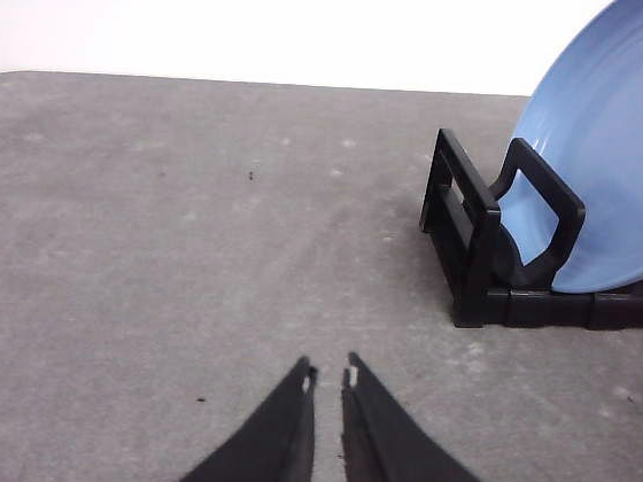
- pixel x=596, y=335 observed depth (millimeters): 310
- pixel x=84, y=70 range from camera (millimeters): 697
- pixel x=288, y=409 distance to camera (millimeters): 97
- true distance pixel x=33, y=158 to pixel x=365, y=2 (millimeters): 426
